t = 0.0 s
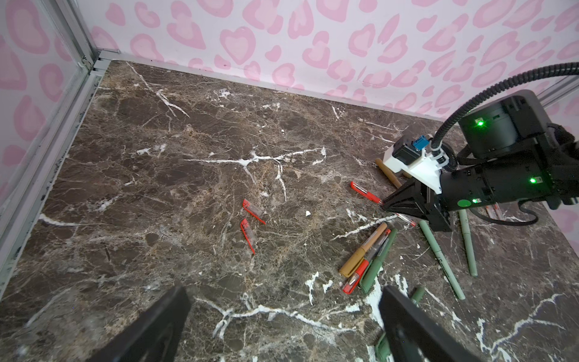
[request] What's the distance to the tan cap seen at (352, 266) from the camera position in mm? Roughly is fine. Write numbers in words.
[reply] three hundred twenty-six millimetres
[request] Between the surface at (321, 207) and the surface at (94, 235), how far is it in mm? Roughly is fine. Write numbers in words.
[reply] three hundred thirty-four millimetres
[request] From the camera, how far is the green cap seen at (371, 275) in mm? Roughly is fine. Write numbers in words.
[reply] three hundred twenty-nine millimetres
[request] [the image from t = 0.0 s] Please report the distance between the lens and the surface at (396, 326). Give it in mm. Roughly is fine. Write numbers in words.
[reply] eighty-two millimetres
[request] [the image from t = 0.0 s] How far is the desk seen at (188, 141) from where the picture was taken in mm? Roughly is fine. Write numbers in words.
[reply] three hundred fifty-eight millimetres
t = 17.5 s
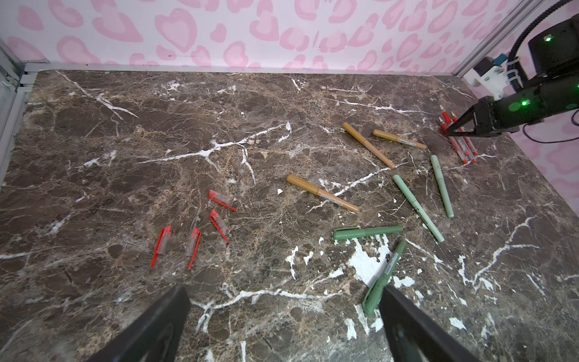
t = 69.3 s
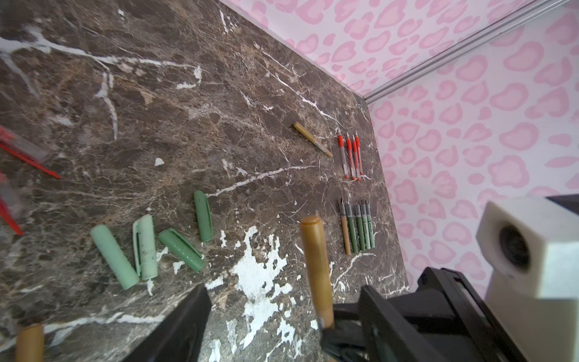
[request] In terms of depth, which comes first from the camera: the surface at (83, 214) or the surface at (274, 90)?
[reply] the surface at (83, 214)
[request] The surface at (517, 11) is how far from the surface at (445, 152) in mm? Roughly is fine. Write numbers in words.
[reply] three hundred sixty-nine millimetres
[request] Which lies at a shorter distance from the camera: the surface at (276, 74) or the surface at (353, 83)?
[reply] the surface at (276, 74)
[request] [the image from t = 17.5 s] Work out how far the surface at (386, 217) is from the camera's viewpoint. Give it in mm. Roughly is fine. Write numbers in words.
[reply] three hundred seventy-seven millimetres
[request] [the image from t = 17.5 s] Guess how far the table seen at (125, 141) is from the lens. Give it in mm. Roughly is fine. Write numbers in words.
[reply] three hundred thirty-one millimetres
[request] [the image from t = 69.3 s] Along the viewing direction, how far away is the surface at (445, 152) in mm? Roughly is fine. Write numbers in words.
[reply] six hundred seventy-eight millimetres
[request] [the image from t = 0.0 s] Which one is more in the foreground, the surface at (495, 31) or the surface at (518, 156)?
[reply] the surface at (518, 156)
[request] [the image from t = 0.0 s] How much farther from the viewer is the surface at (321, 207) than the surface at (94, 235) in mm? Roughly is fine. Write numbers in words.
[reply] one hundred twelve millimetres
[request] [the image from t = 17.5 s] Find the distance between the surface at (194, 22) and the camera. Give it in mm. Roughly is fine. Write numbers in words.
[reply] three hundred ninety-nine millimetres
